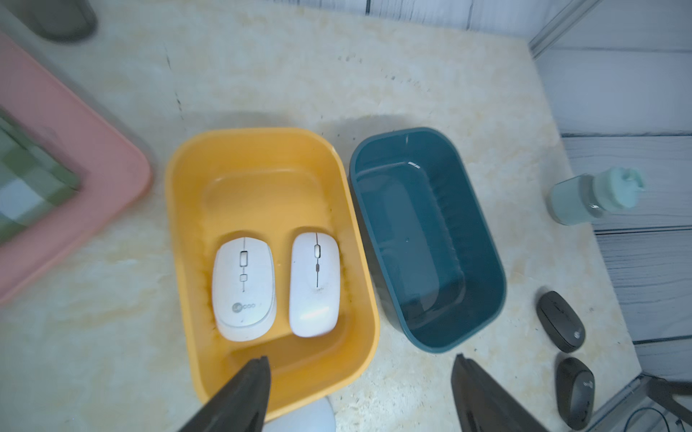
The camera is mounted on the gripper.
Is the gap between the camera and point (x=358, y=197) smaller than 30cm? Answer yes or no.
Answer:
yes
Where along the depth axis is point (x=534, y=48), counting from the camera?
Answer:
The camera is 56cm from point (x=534, y=48).
If you measured straight from point (x=394, y=152) to point (x=358, y=197) with a ruler, what would you get?
Answer:
Around 12cm.
What depth would a depth sensor at the camera report for point (x=547, y=201)?
Answer:
It's about 47cm away.
Is it point (x=607, y=269) or point (x=394, y=152) that's closer to the camera?
Answer:
Should be point (x=394, y=152).
